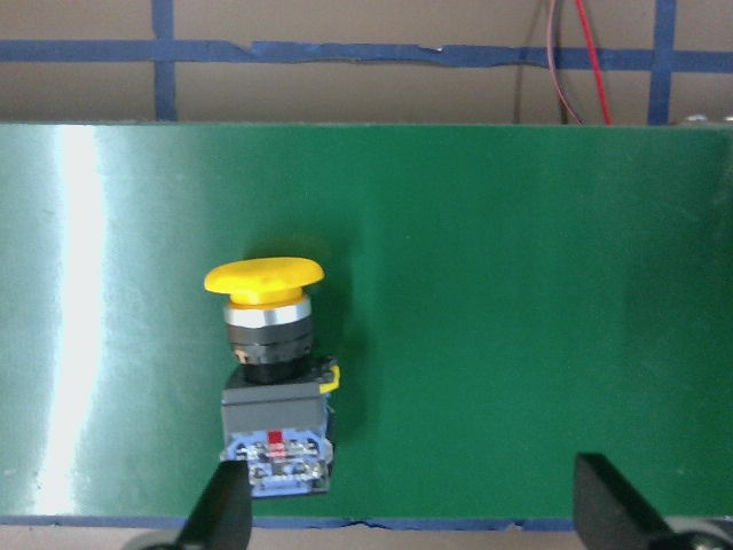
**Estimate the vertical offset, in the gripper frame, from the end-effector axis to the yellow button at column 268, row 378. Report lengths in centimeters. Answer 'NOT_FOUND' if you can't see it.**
2.2 centimeters up

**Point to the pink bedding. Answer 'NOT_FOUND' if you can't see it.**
NOT_FOUND

